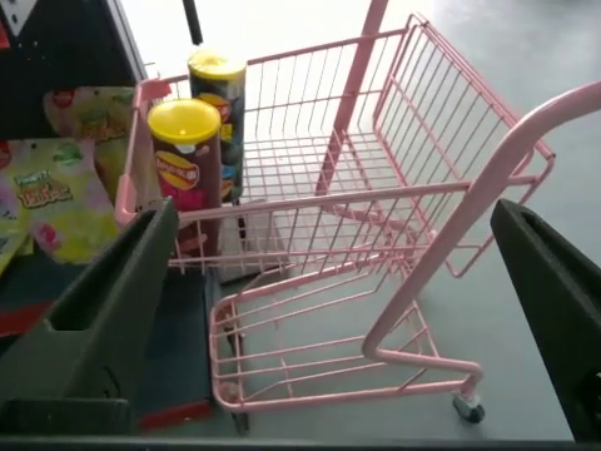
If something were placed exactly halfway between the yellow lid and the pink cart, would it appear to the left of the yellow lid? no
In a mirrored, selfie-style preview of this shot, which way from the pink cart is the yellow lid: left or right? right
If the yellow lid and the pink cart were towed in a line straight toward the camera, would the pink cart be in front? no
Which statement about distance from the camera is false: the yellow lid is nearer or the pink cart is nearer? the pink cart is nearer
